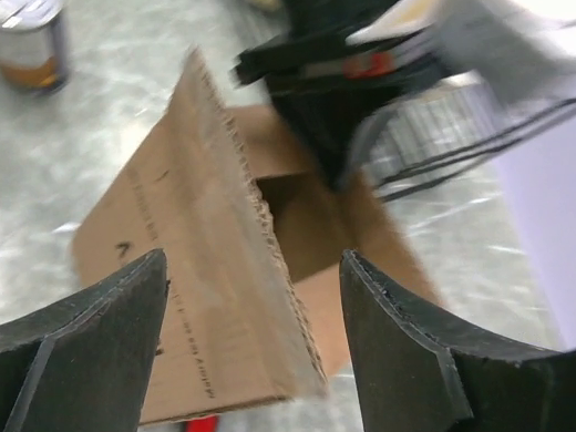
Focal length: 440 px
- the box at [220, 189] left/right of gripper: left
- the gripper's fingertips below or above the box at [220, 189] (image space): below
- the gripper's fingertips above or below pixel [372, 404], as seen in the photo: above
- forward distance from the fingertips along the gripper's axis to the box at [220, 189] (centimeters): 5
